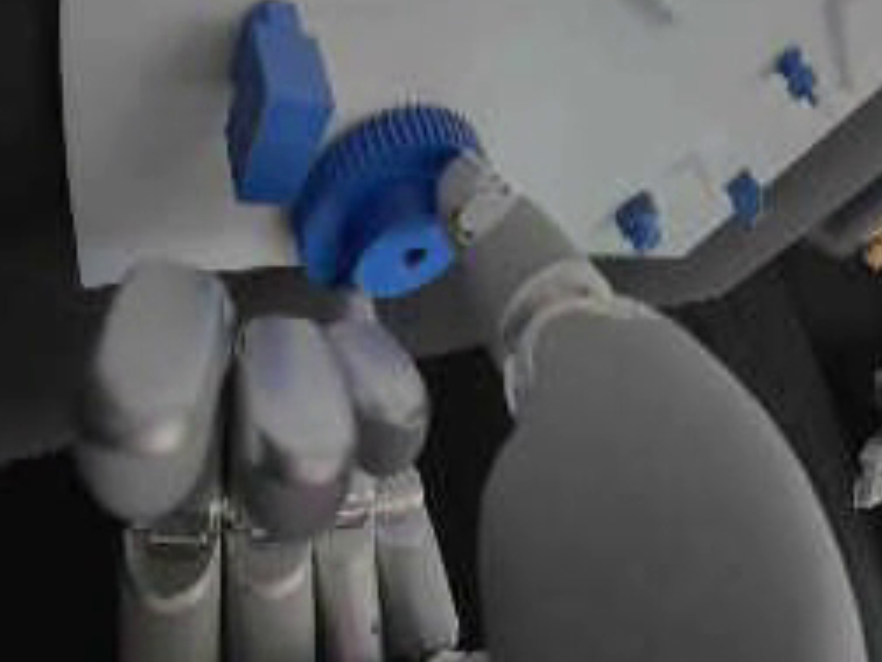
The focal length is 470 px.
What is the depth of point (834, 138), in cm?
28.6
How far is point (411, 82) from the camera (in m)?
0.11
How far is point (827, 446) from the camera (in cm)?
178.2
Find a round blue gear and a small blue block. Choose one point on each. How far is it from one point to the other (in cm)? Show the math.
Round blue gear: pixel (362, 215), depth ≈ 12.0 cm
Small blue block: pixel (281, 92), depth ≈ 6.5 cm
Offset in the image plane ≈ 0.2 cm
Depth offset = 12.0 - 6.5 = 5.5 cm
Straight-line distance = √(offset in the image plane² + depth offset²) = √(0.2² + 5.5²) = 5.5 cm
